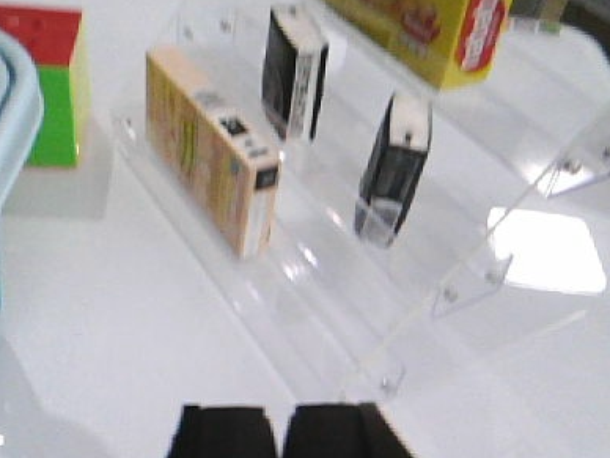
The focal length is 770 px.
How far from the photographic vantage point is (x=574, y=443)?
1.522 ft

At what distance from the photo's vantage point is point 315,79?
1.608 ft

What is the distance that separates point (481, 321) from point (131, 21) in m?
0.454

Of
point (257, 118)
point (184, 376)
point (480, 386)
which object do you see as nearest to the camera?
point (184, 376)

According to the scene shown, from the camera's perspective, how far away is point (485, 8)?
42.5 centimetres

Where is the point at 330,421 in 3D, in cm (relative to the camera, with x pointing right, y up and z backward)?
(0.4, -2.7, -10.9)

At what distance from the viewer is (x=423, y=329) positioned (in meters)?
0.512

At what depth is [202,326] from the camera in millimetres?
484

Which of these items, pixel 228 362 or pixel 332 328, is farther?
pixel 332 328

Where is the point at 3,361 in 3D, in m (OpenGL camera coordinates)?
(-0.175, -0.077, -0.441)

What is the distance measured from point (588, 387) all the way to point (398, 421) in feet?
0.429

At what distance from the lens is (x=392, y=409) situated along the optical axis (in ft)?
1.511

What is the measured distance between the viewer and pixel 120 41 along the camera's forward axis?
0.725 m

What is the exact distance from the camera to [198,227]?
548 mm

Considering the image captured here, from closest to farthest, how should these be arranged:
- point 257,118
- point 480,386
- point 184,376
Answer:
point 184,376
point 480,386
point 257,118

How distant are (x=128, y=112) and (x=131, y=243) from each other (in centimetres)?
12.9

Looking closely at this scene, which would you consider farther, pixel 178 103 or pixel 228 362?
pixel 178 103

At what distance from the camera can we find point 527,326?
0.530m

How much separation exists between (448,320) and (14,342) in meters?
0.278

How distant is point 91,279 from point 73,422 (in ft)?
0.358

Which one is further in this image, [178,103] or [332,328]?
[178,103]

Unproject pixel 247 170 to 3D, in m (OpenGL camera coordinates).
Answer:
(-0.035, 0.036, -0.475)

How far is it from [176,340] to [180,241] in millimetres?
89
